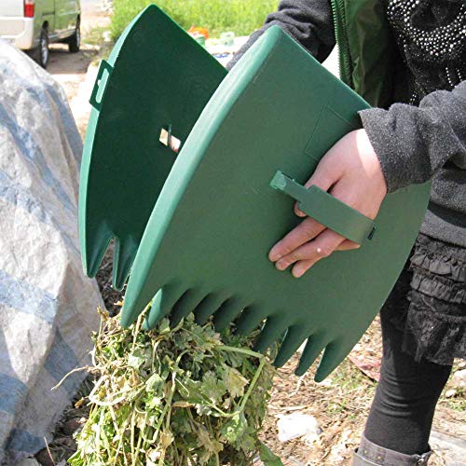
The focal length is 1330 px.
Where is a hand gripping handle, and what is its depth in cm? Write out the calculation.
Pixel: (326, 209)
Endpoints: (273, 177), (372, 237)
Size in pixels = sqrt((372 - 273)^2 + (237 - 177)^2) = 116 px
Physical size: about 13.3 cm
Depth = focal length * physical size / size in pixels = 1330 * 13.3 / 116 = 152.5 cm
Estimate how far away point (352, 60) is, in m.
1.891
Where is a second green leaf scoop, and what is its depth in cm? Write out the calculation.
Pixel: (256, 213)
Endpoints: (270, 29), (276, 362)
Size in pixels = sqrt((276 - 270)^2 + (362 - 29)^2) = 333 px
Physical size: about 38.4 cm
Depth = focal length * physical size / size in pixels = 1330 * 38.4 / 333 = 153.4 cm
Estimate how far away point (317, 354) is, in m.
1.719
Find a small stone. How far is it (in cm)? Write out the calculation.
Pixel: (297, 427)
Endpoints: (277, 426), (321, 429)
Size in pixels = sqrt((321 - 277)^2 + (429 - 426)^2) = 44 px
Physical size: about 9.3 cm
Depth = focal length * physical size / size in pixels = 1330 * 9.3 / 44 = 281.1 cm
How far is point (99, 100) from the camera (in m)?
1.693
